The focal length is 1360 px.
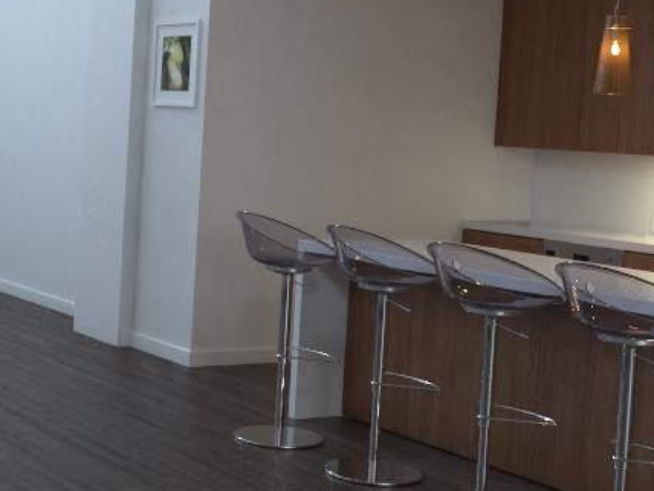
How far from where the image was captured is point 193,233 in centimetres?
772

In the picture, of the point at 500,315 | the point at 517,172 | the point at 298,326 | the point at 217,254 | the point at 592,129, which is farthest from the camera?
the point at 517,172

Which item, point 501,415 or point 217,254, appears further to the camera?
point 217,254

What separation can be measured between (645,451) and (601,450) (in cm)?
21

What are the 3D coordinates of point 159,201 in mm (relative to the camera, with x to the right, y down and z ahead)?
(-996, -263, 8028)

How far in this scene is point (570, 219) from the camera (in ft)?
29.5

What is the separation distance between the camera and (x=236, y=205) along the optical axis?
7.83 m

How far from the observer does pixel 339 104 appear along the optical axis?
821 cm

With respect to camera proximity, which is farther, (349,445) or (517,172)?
(517,172)

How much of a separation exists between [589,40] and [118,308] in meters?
3.27

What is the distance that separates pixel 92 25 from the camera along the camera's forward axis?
27.9 ft

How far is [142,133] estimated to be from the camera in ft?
26.9

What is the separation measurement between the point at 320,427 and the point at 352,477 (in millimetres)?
952

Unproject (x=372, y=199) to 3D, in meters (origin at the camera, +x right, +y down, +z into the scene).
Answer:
(0.27, -0.28, 8.44)

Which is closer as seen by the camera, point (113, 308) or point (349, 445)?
point (349, 445)

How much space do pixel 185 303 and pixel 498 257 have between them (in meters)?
3.29

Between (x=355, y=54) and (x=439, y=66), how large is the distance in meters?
0.67

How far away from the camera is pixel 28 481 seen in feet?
16.7

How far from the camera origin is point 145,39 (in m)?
8.14

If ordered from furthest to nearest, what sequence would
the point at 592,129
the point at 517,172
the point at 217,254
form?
1. the point at 517,172
2. the point at 592,129
3. the point at 217,254

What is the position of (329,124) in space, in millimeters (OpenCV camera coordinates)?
(11, -727, 8179)

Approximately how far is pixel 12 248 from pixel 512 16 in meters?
4.11

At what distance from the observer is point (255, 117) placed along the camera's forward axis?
7849 millimetres
